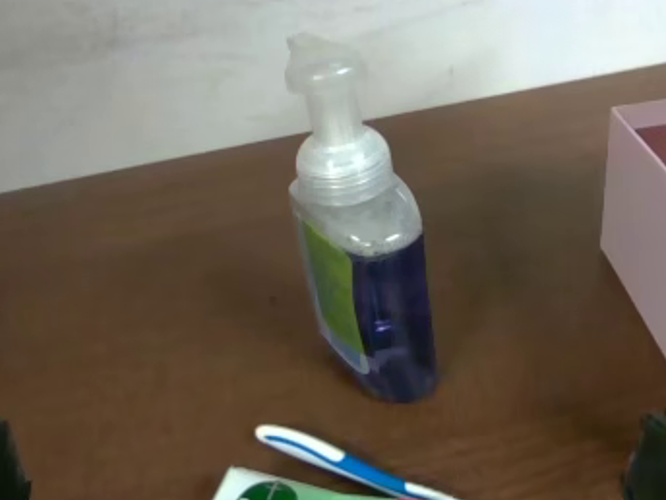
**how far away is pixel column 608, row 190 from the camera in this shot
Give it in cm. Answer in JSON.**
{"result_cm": 35.7}

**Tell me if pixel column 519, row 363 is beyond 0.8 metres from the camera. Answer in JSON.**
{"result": false}

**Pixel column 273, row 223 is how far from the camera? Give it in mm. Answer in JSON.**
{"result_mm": 492}

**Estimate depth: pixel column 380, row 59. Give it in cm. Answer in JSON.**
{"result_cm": 59.1}

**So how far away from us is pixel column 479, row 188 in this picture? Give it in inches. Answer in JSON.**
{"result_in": 18.9}

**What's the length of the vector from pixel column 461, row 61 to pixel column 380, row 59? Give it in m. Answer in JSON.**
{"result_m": 0.079}

